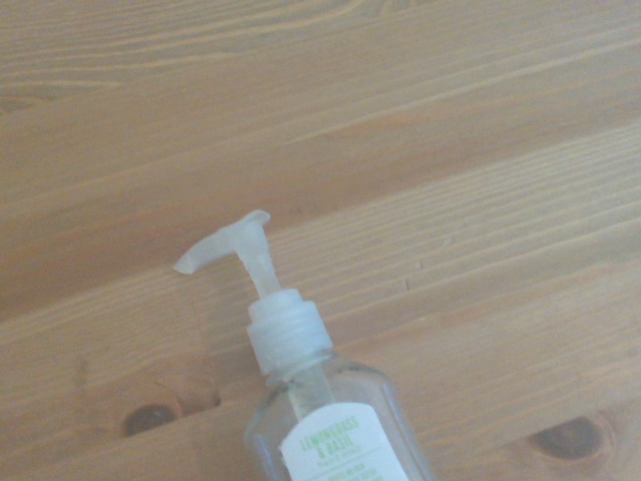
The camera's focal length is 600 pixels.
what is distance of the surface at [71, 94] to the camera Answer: 26.2cm
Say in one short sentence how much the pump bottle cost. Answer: I can't tell the bottle's price from this photo.
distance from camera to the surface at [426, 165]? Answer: 26.0cm
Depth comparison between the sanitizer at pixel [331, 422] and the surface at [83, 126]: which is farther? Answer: the surface at [83, 126]
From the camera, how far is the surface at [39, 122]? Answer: 25.7cm
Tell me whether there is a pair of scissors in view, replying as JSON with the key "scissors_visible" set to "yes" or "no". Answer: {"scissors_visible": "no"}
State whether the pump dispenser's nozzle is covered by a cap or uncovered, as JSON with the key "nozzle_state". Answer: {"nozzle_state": "uncovered"}
